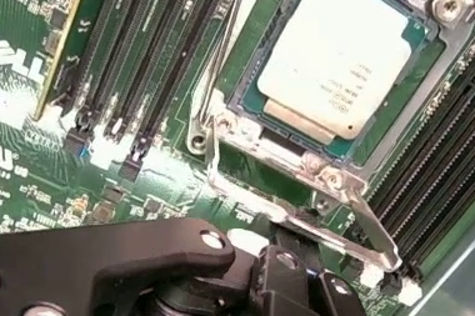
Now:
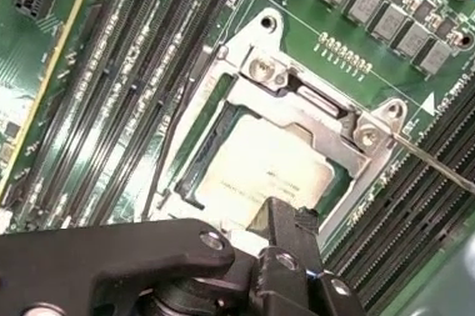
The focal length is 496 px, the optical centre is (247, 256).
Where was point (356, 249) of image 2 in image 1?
[430, 148]
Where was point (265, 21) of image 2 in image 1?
out of view
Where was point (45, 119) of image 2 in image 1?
out of view
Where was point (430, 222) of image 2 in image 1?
out of view
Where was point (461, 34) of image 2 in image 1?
out of view
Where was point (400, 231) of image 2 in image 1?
out of view
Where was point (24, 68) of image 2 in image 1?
out of view
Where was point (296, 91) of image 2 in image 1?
out of view
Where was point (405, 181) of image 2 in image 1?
out of view
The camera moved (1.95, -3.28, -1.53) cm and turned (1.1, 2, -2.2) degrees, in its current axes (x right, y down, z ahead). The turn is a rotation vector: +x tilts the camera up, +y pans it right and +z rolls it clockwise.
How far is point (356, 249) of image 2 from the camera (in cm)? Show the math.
Same point in image 1: (430, 148)
Lens distortion: small
With the camera's turn undone = (430, 148) rotated by (-1.1, -2, 2.2) degrees = (414, 166)
Disparity in y = 166 - 249 = -83 px
Pixels from centre = 166 - 256 = -90 px
Depth = (focal length · move down - pixels from centre · move ahead) / disparity = (496 · (-3.28) - (-90) · (-1.53)) / (-83) = (-1626.88 - 137.7) / (-83) = -1764.58 / (-83) = 21.3 cm
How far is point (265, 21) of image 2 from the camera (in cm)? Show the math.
Same point in image 1: out of view, so can't triangulate
Depth by eye ≈ 16.6 cm
